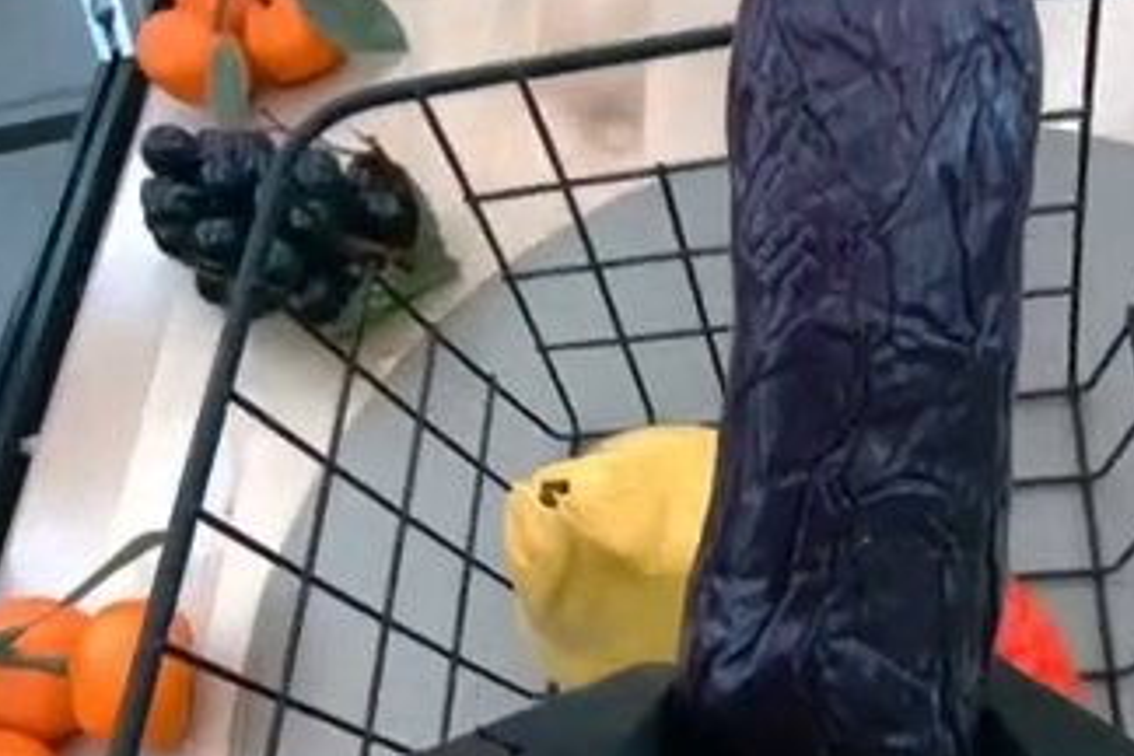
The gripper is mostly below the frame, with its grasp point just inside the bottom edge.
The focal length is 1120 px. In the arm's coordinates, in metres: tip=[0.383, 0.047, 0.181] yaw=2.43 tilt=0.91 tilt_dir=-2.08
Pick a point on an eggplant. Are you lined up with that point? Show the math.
Eggplant: at (855, 355)
Spot straight below the gripper: (807, 709)
Offset right in the image ≈ 0.010 m
Offset up in the image ≈ 0.016 m
Image right, in the arm's axes = (cos(yaw), sin(yaw)) = (cos(2.43), sin(2.43)) = (-0.757, 0.653)
Image up, in the arm's axes = (-sin(yaw), cos(yaw)) = (-0.653, -0.757)
Move = offset right · image right + offset up · image up = 0.010 · (-0.757, 0.653) + 0.016 · (-0.653, -0.757) = (-0.018, -0.006) m
Goal = tip + move = (0.383, 0.047) + (-0.018, -0.006) = (0.365, 0.041) m
Length of the move = √((-0.018)² + (-0.006)²) = 0.019 m
Lined up (within 0.02 m)? 0.019 < 0.02, so yes
